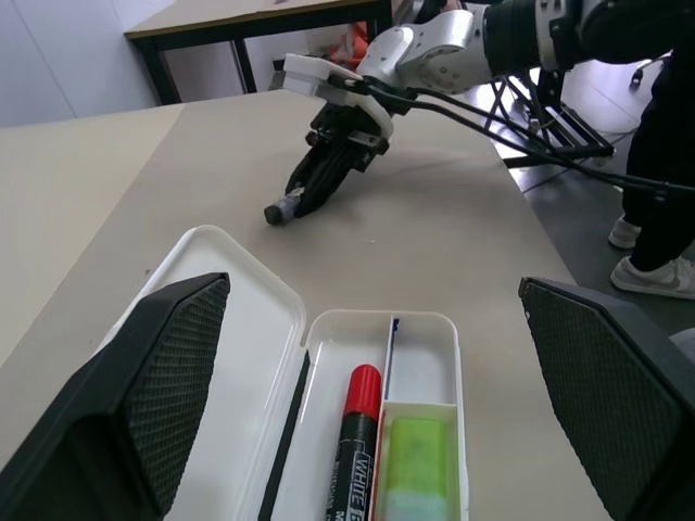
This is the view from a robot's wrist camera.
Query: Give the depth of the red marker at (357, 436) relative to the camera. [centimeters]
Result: Approximately 19.7 cm.
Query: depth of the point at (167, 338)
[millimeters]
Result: Estimated at 68 mm.
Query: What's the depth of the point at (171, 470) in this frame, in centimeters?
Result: 6.9 cm.
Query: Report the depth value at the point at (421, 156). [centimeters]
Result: It's roughly 43.0 cm from the lens.
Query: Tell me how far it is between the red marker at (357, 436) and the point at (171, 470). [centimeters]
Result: ~14.0 cm
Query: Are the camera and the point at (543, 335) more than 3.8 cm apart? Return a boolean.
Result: True
